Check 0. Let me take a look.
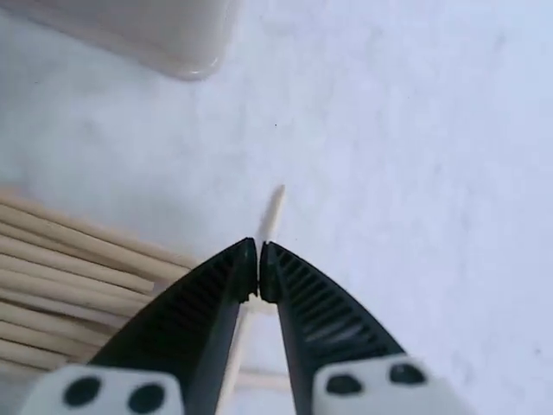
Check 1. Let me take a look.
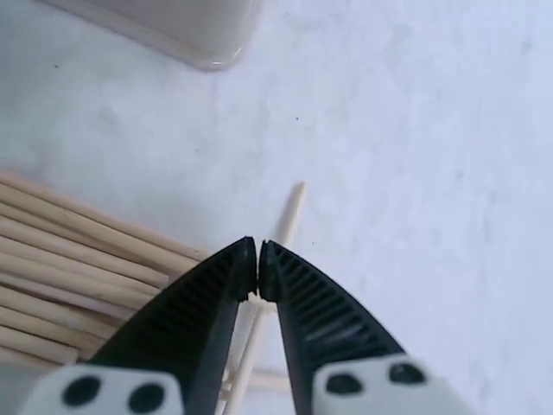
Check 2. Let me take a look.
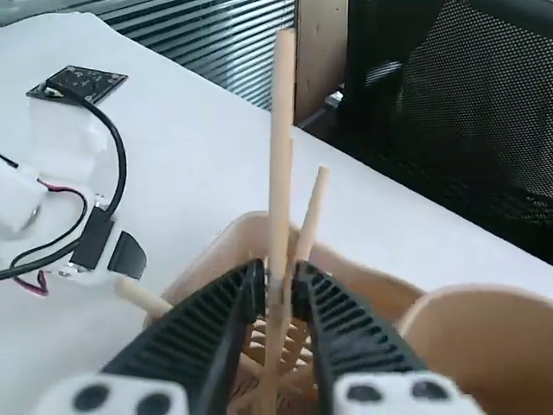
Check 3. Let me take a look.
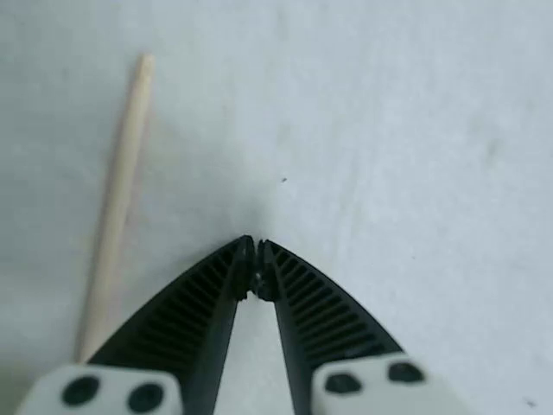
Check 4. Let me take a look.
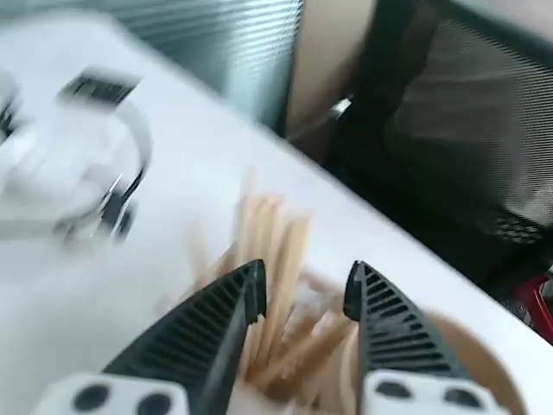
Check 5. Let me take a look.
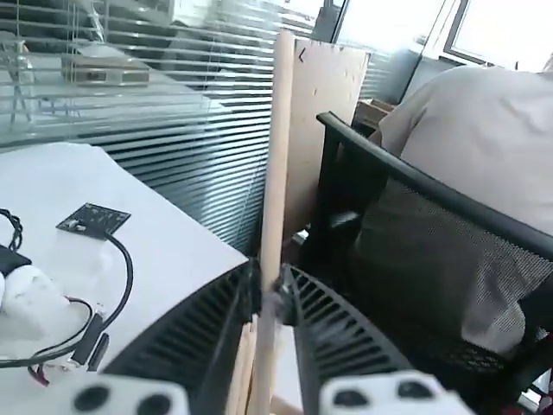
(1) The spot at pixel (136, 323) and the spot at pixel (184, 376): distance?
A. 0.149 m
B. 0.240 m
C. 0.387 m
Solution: C
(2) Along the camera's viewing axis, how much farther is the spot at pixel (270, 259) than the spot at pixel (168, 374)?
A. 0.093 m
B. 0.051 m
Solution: B
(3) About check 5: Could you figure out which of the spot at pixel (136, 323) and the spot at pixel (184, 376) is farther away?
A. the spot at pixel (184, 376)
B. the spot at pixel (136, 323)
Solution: B
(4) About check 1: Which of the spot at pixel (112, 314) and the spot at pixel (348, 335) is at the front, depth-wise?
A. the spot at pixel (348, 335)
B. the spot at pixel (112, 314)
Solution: A
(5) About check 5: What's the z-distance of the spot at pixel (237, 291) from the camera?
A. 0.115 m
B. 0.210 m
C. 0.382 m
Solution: A
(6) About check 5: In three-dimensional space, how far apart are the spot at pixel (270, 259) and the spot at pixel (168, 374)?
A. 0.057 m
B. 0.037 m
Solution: A
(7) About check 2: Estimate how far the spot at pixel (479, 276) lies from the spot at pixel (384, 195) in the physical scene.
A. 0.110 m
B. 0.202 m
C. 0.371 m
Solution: A
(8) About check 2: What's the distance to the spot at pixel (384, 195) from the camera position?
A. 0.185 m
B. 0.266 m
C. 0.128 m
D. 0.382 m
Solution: D
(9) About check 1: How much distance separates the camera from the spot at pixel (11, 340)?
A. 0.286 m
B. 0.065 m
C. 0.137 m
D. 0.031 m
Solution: C
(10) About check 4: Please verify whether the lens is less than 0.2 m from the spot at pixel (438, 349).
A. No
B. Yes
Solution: B
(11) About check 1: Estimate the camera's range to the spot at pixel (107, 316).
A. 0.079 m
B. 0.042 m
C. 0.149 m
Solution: C
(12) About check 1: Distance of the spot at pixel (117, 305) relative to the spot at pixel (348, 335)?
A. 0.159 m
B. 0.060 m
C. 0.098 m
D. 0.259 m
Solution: C
